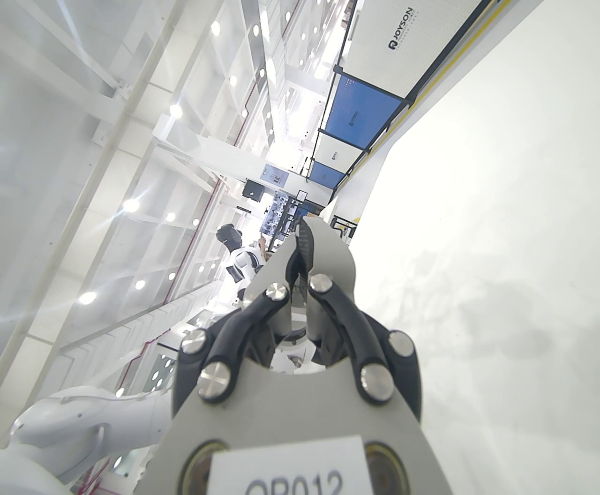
Depth-wise, which is further back, the spot at pixel <514, 274> or the spot at pixel <440, 63>?
the spot at pixel <440, 63>
What's the range from the camera to the spot at pixel <546, 31> (meters)?
0.24 metres
between the spot at pixel <324, 178> and the spot at pixel <441, 400> which is further from camera
the spot at pixel <324, 178>
